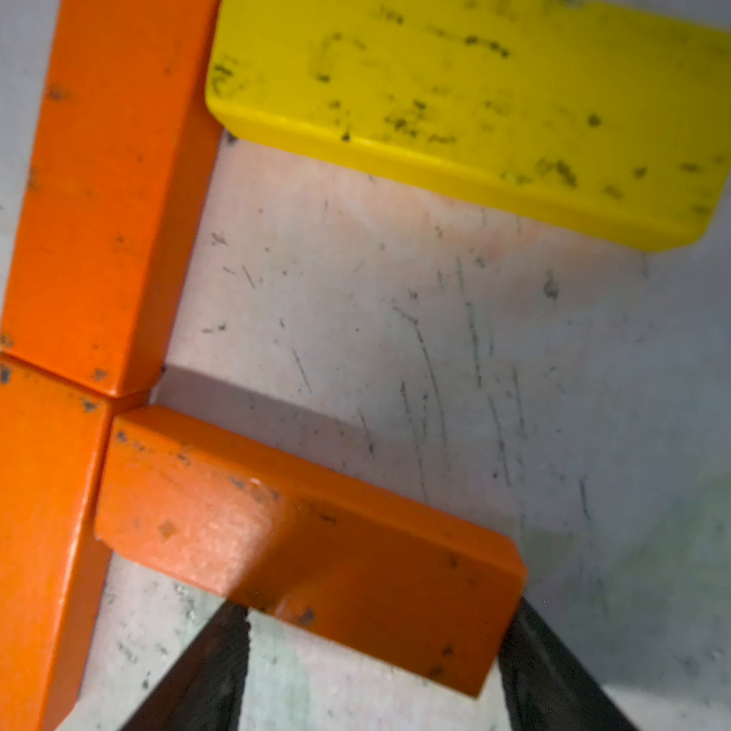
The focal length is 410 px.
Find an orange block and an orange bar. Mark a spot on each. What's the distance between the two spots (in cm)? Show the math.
Orange block: at (32, 559), depth ≈ 9.5 cm
Orange bar: at (398, 580), depth ≈ 8.3 cm
Offset in the image plane ≈ 8.3 cm
Depth offset = 9.5 - 8.3 = 1.2 cm
Distance = sqrt(offset in the image plane^2 + depth offset^2) = sqrt(8.3^2 + 1.2^2) = 8.4 cm
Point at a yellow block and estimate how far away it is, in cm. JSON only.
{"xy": [560, 113], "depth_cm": 7.0}
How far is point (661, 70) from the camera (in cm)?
6.8
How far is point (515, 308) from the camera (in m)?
0.089
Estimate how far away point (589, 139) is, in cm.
7.0
